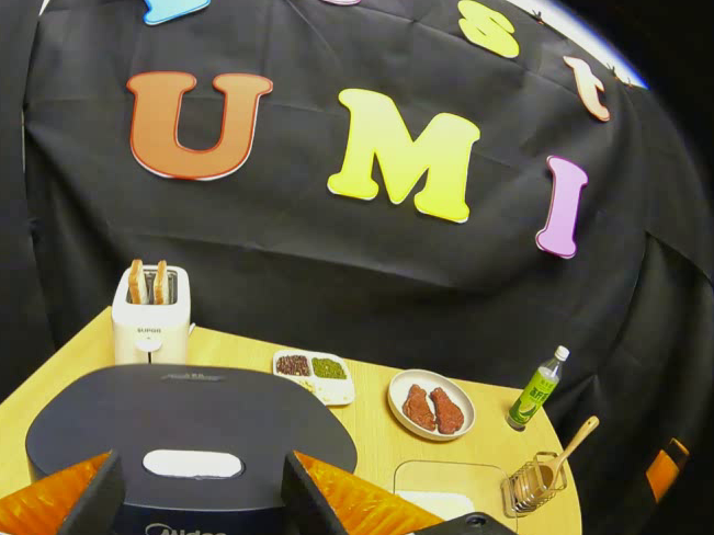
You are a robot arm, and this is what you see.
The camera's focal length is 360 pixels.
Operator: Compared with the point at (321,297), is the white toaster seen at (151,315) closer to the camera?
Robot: Yes
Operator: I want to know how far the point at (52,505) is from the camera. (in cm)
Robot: Measured from the camera, the point at (52,505) is 5.2 centimeters away.
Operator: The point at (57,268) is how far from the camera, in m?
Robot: The distance between the lens and the point at (57,268) is 0.632 meters.
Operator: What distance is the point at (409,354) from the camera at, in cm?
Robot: The camera sees the point at (409,354) at a depth of 85.8 centimeters.
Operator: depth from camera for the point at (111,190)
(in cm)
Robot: The point at (111,190) sits 60.9 centimeters from the camera.
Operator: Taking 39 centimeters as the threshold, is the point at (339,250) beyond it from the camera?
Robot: Yes
